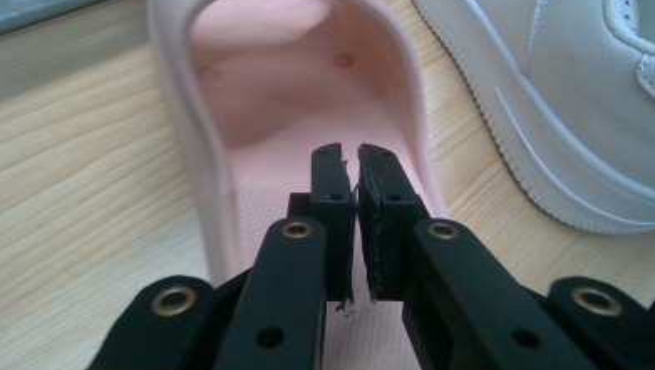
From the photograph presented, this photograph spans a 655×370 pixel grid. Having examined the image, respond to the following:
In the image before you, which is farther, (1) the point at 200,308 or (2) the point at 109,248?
(2) the point at 109,248

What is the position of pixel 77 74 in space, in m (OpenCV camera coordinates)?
(-0.127, -0.056, 0.182)

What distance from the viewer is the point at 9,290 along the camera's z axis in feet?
0.439

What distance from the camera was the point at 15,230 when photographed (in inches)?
5.67

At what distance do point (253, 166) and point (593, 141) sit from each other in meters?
0.141

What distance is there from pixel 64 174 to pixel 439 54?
0.207 meters

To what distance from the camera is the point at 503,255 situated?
0.534ft

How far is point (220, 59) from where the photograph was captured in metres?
0.191

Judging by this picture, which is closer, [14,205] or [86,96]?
[14,205]

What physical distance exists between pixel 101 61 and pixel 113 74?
12 millimetres

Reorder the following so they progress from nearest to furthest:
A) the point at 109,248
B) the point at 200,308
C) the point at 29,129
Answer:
1. the point at 200,308
2. the point at 109,248
3. the point at 29,129

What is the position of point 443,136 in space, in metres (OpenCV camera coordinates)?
(0.061, -0.025, 0.190)

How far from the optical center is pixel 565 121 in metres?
0.150

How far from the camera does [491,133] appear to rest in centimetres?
19.5

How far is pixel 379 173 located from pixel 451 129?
113 mm

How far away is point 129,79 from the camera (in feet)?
0.606

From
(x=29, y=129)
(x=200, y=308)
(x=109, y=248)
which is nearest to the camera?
(x=200, y=308)

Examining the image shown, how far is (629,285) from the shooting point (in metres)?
0.163

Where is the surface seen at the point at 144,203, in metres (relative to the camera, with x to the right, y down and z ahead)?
(-0.078, 0.008, 0.155)

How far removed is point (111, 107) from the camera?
0.175m

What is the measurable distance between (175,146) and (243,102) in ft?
0.129

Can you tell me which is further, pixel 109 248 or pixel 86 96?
pixel 86 96

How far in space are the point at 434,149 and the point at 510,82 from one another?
0.047 meters
